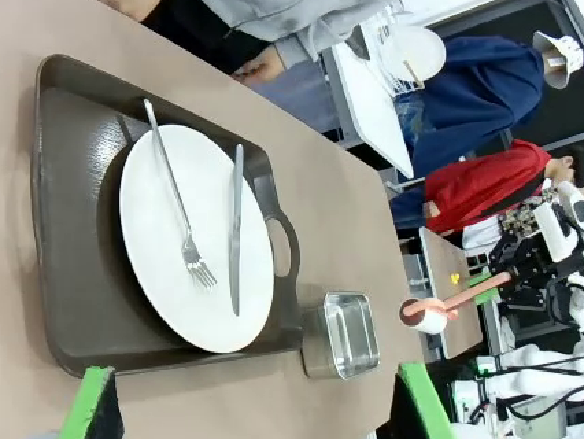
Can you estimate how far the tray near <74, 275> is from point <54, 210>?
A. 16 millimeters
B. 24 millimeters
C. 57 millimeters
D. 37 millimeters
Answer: C
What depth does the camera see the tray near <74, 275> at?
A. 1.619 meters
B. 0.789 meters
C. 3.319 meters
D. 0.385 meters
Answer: D
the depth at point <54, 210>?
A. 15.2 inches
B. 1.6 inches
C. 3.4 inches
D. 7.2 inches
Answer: A
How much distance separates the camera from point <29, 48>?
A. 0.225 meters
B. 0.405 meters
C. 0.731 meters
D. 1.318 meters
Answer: B
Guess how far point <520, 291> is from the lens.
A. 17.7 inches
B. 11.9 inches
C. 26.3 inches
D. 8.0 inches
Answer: C
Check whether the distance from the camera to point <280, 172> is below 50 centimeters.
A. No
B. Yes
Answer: A
